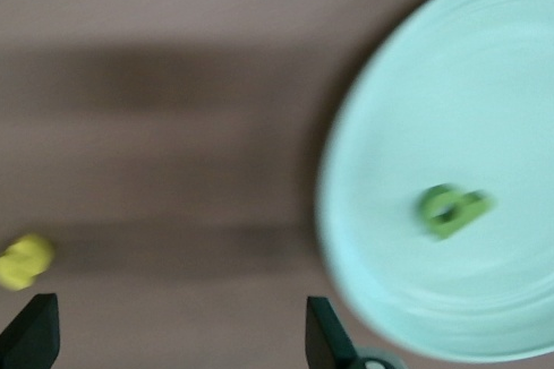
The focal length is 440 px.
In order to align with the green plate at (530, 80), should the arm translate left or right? Right, no doubt.
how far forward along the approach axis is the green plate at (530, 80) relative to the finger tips 4.6cm or so.
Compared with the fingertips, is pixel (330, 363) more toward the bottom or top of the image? Pixel (330, 363) is nearer the bottom of the image than the fingertips.
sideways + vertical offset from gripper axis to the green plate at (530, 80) Go 15.7cm right and 8.7cm up.
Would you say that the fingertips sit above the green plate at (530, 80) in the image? No.
